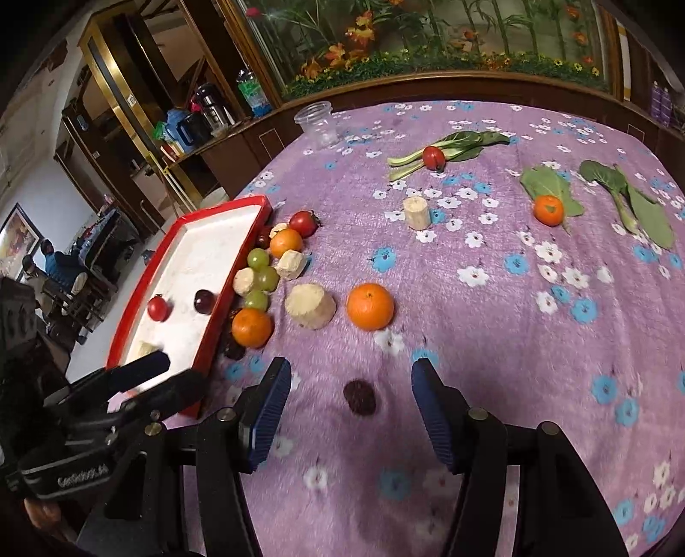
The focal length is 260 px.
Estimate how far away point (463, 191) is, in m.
0.265
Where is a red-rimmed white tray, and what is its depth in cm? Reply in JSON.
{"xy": [203, 250], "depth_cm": 35.0}
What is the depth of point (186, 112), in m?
1.211
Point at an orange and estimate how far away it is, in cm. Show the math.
Location: (369, 302)
Edge pixels: (370, 282), (370, 330)
Apparent size = 330 - 282 = 48 px
Physical size ≈ 3.5 cm
Depth = focal length × physical size / apparent size = 260 × 3.5 / 48 = 19.0 cm
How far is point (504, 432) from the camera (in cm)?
6.3
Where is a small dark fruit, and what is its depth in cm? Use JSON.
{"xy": [203, 302], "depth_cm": 26.2}
